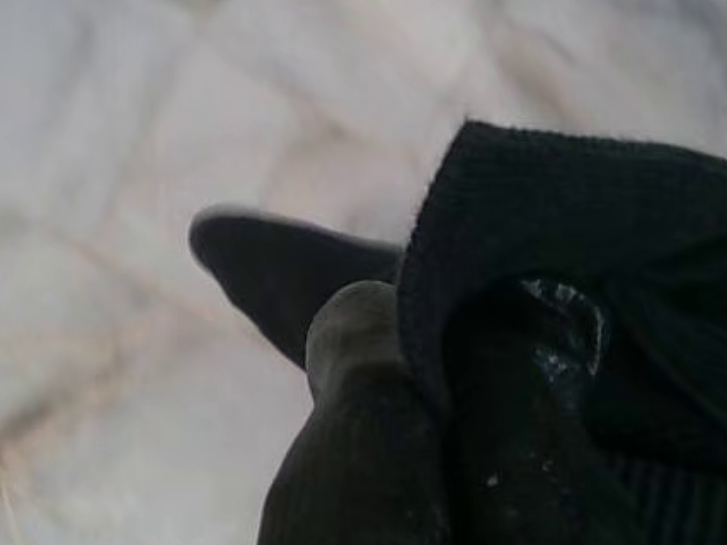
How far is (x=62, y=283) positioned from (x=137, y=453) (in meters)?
0.184

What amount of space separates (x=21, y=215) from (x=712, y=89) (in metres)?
0.764

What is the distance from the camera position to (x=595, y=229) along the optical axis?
8.3 cm

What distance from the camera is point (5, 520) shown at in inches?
24.94

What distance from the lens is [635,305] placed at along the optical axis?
0.296 feet

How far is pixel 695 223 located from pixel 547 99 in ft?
2.286

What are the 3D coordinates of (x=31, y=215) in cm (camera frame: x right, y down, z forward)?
(-33.4, -5.7, 68.4)

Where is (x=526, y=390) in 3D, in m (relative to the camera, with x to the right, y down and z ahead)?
(0.015, 0.011, 0.063)

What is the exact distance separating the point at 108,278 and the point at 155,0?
0.304m

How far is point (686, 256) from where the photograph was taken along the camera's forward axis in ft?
0.287

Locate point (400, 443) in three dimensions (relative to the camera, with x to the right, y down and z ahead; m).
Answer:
(0.003, 0.015, 0.057)

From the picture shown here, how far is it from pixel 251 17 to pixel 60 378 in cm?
42.0

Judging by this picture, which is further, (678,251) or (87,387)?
(87,387)

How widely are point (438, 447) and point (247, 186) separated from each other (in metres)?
0.658

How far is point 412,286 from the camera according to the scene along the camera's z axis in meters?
0.067

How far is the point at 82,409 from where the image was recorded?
0.653 m

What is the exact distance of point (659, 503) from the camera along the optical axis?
8.8 centimetres

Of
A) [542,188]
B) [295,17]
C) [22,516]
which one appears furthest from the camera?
[295,17]

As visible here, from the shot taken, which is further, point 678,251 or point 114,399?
point 114,399

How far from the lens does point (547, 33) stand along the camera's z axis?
0.754 metres

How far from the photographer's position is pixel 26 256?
0.676 metres

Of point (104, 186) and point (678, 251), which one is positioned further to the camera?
point (104, 186)

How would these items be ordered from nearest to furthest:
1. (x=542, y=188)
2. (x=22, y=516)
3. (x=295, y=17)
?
(x=542, y=188) < (x=22, y=516) < (x=295, y=17)
